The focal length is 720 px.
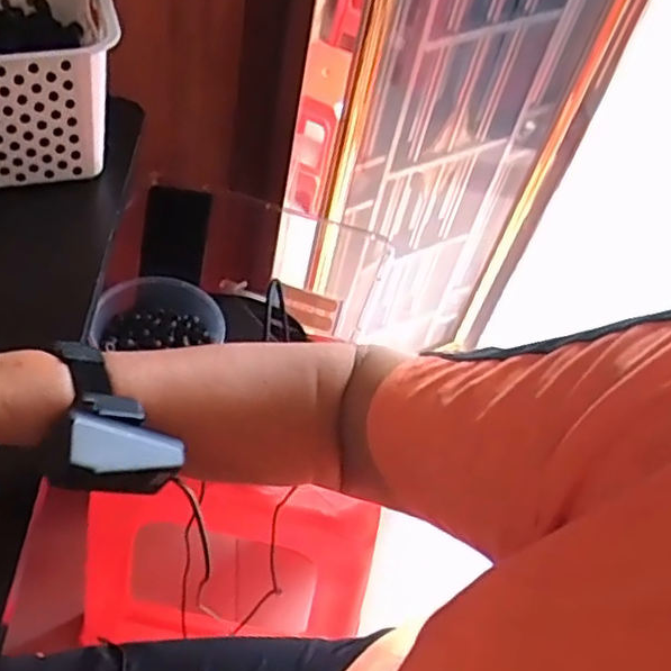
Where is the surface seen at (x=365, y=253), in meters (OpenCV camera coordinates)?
(0.029, -0.101, 0.985)

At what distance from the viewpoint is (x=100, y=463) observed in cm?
30.6

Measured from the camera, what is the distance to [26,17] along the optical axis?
630 mm

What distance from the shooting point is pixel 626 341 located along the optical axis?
11.07 inches

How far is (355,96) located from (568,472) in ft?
2.040

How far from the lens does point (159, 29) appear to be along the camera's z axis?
75.0 cm

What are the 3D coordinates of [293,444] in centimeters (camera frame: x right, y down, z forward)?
(-2.6, 6.1, 39.2)

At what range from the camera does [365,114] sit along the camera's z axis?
0.827 m

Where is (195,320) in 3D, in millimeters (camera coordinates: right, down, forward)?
(-164, -14, 803)

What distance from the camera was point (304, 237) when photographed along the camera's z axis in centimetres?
83.5

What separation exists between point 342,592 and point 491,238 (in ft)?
1.959

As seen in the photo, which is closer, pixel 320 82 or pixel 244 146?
pixel 244 146

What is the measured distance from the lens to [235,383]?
1.251 feet

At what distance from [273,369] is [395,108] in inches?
20.48

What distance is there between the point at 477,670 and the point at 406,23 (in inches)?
25.40

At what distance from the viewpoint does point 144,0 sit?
72.8 cm

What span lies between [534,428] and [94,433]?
0.183 metres

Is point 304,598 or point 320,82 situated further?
point 320,82

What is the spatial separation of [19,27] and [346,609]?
2.361ft

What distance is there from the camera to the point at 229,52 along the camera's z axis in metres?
0.794
